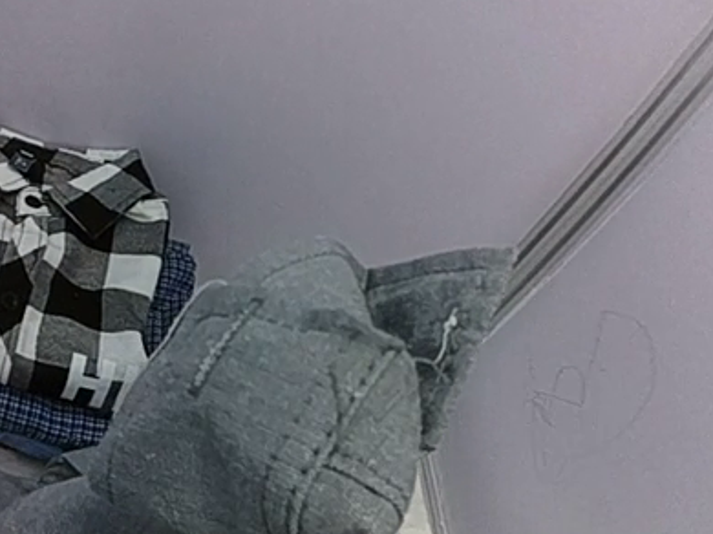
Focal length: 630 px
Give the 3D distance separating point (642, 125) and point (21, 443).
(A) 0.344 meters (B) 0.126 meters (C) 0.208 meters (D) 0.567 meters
D
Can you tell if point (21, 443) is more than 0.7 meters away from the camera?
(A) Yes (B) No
B
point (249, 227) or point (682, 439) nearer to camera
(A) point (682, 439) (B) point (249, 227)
A
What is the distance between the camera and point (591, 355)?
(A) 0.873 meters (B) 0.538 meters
B
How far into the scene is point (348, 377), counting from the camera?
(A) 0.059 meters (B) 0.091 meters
B
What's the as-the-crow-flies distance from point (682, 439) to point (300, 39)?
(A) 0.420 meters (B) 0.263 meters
A
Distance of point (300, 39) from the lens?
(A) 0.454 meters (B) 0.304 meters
A
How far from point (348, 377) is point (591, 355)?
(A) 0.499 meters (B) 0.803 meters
A
